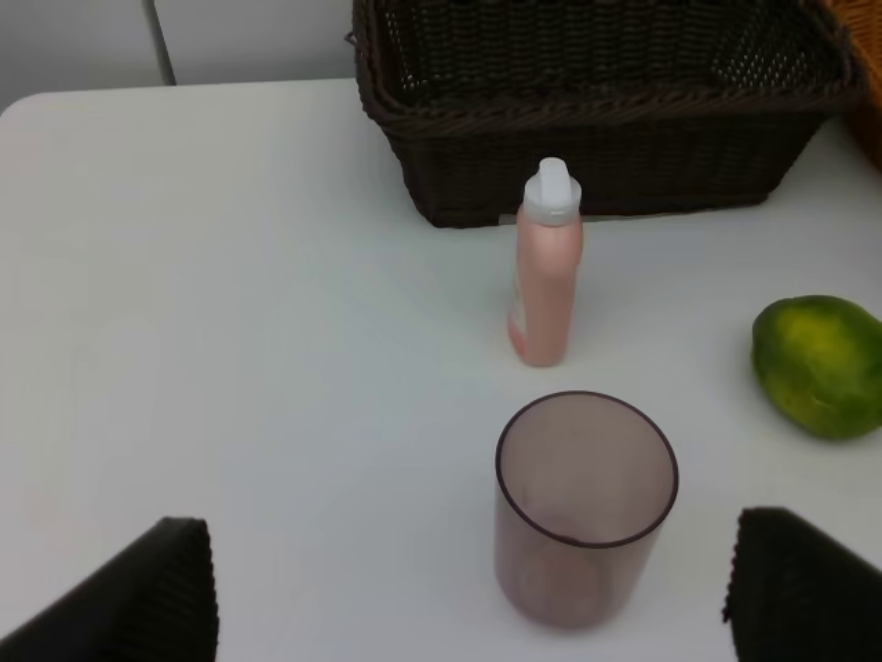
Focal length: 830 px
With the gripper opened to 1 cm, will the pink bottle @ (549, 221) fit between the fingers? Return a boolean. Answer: false
